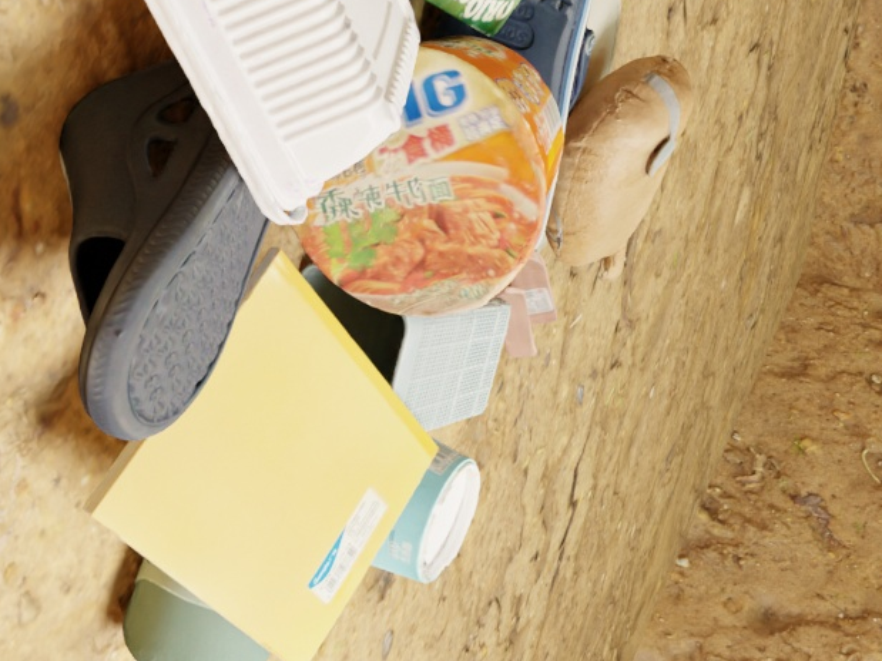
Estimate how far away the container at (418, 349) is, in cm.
79.6
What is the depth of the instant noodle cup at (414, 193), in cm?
73.9
